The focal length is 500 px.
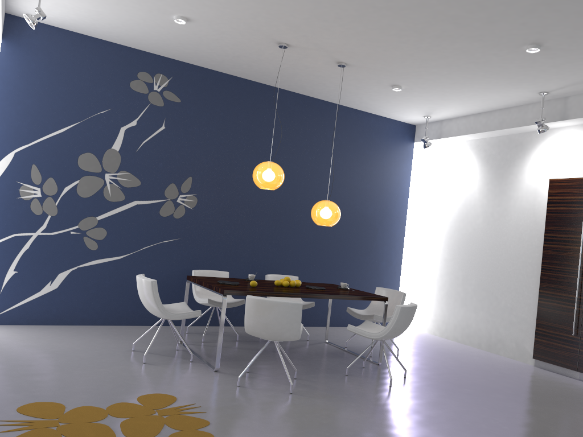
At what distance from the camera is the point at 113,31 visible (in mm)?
5853

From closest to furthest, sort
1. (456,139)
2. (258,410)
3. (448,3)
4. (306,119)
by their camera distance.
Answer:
(258,410) < (448,3) < (306,119) < (456,139)

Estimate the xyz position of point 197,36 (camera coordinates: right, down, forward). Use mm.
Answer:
(-1072, -2070, 5744)

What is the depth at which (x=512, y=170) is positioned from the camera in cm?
733

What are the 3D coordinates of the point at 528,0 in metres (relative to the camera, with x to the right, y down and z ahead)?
(1.94, -1.79, 4.15)

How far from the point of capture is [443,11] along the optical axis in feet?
14.7

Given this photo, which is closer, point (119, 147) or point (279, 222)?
point (119, 147)

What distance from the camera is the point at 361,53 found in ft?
18.7

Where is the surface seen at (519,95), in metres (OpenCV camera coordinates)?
(2.97, -1.60, 6.57)

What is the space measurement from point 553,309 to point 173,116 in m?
5.53

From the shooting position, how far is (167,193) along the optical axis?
6.62 meters

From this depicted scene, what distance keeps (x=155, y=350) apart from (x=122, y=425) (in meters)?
2.04

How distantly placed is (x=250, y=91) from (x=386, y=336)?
13.1 ft

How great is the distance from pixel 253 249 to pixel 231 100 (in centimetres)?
213

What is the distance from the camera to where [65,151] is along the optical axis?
600 cm

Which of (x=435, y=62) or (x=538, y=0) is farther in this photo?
(x=435, y=62)

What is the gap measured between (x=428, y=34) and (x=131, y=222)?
13.5ft

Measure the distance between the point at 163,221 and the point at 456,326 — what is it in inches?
187

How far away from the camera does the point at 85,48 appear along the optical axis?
609 centimetres

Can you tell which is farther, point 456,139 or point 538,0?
point 456,139

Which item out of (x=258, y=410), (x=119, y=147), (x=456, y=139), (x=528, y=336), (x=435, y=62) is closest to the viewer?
(x=258, y=410)

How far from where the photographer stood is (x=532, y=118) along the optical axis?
22.3ft

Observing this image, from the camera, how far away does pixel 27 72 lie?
5.78 meters
